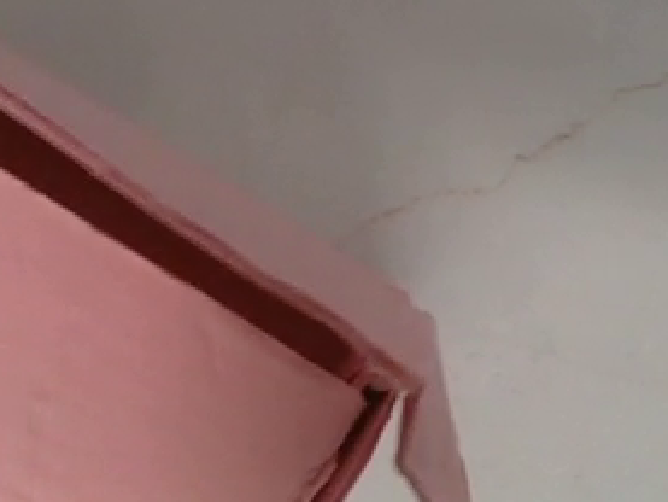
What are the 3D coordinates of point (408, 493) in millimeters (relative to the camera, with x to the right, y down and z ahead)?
(18, 58, 221)

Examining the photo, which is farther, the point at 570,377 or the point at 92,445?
the point at 570,377

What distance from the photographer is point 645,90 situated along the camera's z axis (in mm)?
224

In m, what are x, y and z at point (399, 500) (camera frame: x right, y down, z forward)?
(0.015, 0.059, 0.221)

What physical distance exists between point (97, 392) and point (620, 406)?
14.1cm

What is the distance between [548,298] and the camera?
222mm

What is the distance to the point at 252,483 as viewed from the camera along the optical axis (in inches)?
4.71

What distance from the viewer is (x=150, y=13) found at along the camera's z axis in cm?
22.8

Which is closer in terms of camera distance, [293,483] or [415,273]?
[293,483]

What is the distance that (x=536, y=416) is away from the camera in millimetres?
220

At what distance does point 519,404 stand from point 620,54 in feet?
0.286

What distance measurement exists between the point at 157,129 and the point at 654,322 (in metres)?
0.125

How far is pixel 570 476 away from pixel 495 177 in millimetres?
74

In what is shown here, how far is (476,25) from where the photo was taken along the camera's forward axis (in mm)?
226

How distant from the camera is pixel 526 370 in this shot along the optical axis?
22.1 cm

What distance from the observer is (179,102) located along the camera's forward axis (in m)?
0.227

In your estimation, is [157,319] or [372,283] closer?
[157,319]

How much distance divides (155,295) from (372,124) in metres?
0.117

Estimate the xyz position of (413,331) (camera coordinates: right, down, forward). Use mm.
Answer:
(18, 19, 216)

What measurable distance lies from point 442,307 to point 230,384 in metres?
0.111

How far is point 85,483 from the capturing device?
0.122 metres
